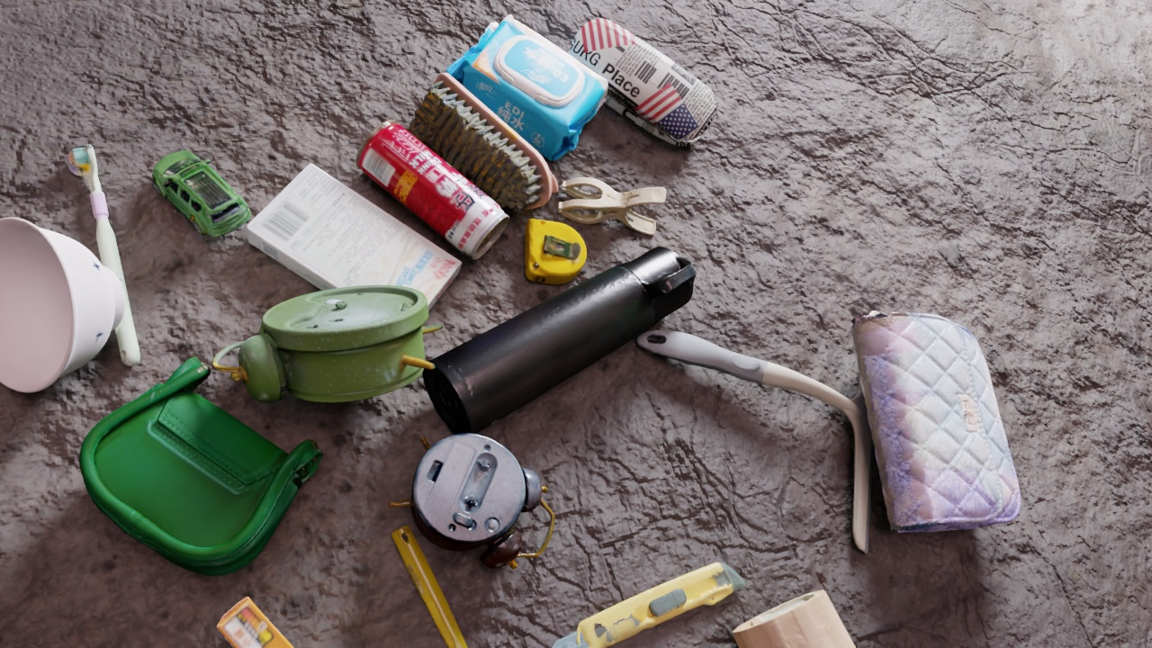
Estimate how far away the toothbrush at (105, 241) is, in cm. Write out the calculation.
Edge pixels: (79, 147), (137, 365)
Physical span across the line of sight ≈ 17.3 cm
Span in pixels = √((137 - 79)² + (365 - 147)²) = 226 px
Focal length ≈ 830 px
Depth = focal length × physical span / span in pixels = 830 × 17.3 / 226 = 63.5 cm
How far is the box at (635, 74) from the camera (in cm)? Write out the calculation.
Edge pixels: (574, 38), (707, 128)
Physical span across the line of sight ≈ 16.1 cm
Span in pixels = √((707 - 574)² + (128 - 38)²) = 161 px
Depth = focal length × physical span / span in pixels = 830 × 16.1 / 161 = 83.0 cm
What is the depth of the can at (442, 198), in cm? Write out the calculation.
Edge pixels: (369, 137), (496, 240)
Physical span across the line of sight ≈ 14.2 cm
Span in pixels = √((496 - 369)² + (240 - 137)²) = 164 px
Depth = focal length × physical span / span in pixels = 830 × 14.2 / 164 = 71.9 cm
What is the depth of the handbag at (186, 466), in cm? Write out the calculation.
Edge pixels: (102, 418), (269, 540)
Physical span across the line of sight ≈ 14.2 cm
Span in pixels = √((269 - 102)² + (540 - 418)²) = 207 px
Depth = focal length × physical span / span in pixels = 830 × 14.2 / 207 = 56.9 cm
